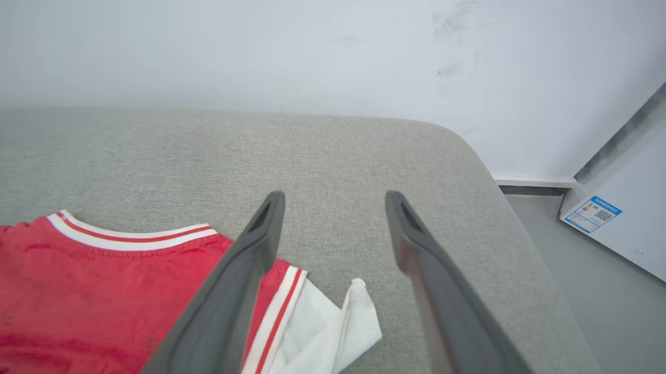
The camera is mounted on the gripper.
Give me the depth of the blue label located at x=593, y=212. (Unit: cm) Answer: 67.5 centimeters.
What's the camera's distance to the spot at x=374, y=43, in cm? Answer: 48.4 centimeters.
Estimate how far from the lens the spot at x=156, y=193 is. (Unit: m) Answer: 0.259 meters.
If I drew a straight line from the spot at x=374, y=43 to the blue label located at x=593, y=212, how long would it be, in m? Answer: 0.758 meters.
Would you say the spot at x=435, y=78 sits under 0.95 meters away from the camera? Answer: Yes.
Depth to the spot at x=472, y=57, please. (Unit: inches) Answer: 20.0 inches.
